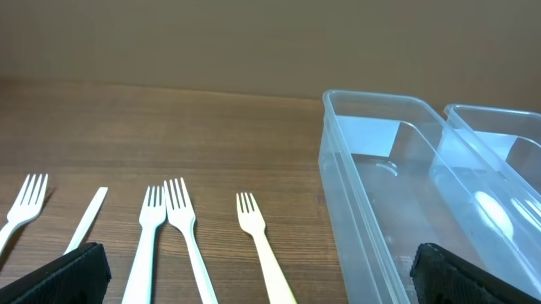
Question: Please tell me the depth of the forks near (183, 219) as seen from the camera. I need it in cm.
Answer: 33.4

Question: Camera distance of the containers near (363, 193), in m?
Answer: 0.238

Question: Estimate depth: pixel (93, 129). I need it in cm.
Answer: 46.4

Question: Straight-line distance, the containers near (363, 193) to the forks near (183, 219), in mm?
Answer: 188

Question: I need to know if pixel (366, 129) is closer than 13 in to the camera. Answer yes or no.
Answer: No.

